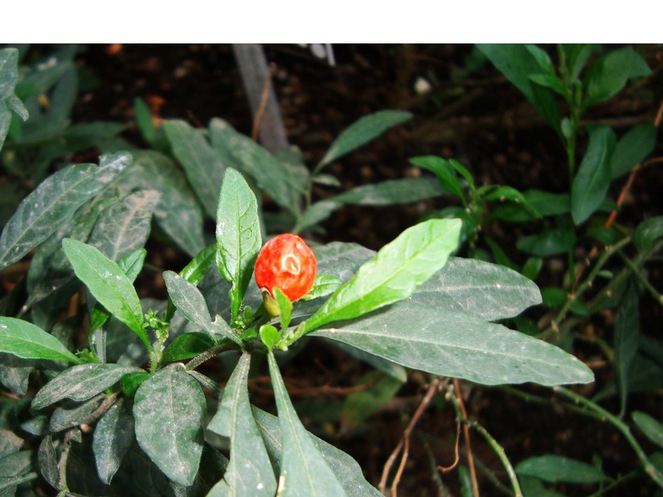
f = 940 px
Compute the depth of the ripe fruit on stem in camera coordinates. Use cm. Roughly 17.5 cm
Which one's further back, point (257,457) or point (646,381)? Point (646,381)
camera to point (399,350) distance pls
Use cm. Roughly 17.6 cm
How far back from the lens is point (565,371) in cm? Roughly 17.1 cm
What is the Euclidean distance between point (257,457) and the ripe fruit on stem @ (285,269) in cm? Roughly 3.5 cm
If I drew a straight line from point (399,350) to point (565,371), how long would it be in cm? Roughly 3.0 cm
